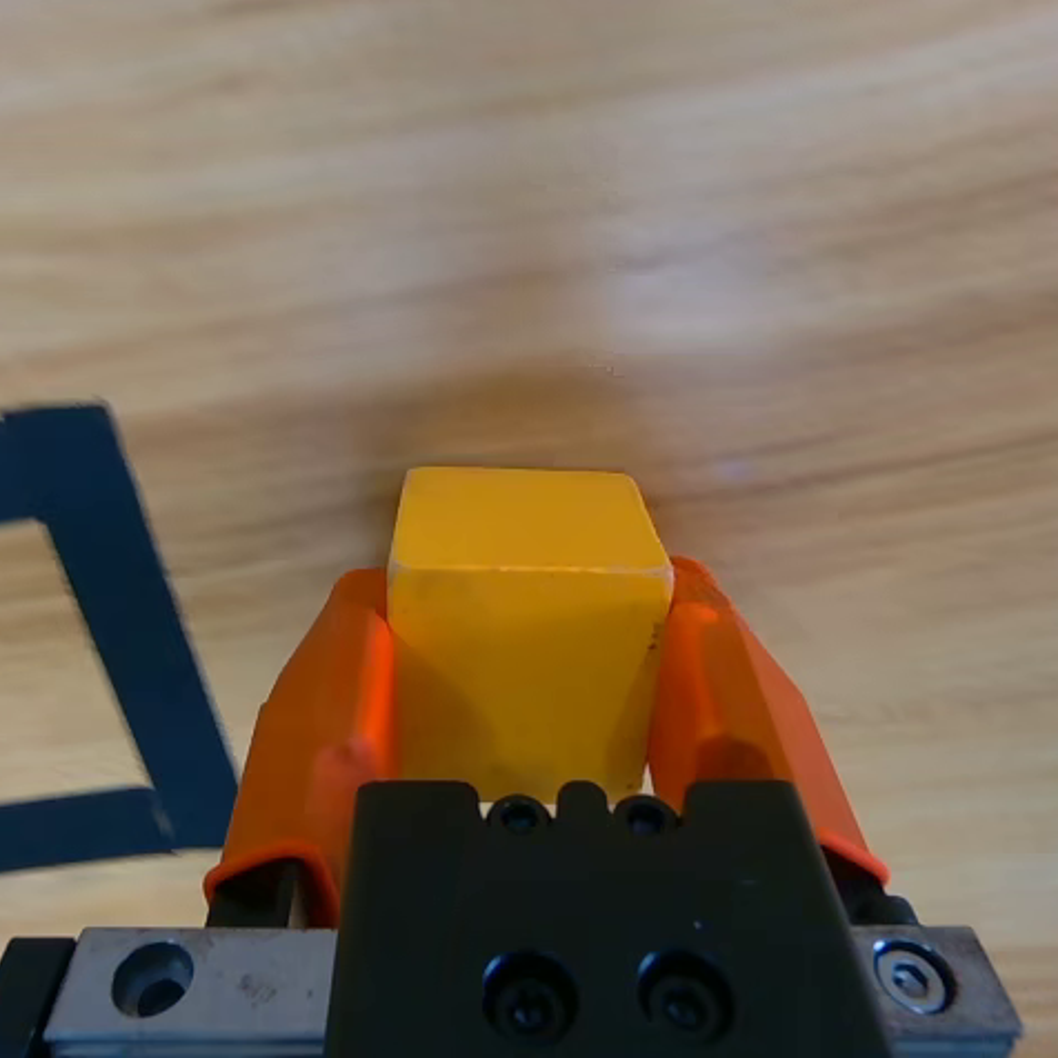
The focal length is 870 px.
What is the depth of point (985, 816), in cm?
18.3
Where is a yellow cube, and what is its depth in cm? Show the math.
Pixel: (530, 574)
Opposite edges: (393, 630), (659, 639)
Size in the image = √((659 − 393)² + (639 − 630)²) = 266 px
Real size ≈ 3.8 cm
Distance = focal length × real size / size in the image = 870 × 3.8 / 266 = 12.4 cm
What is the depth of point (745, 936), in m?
0.068
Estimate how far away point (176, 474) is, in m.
0.155
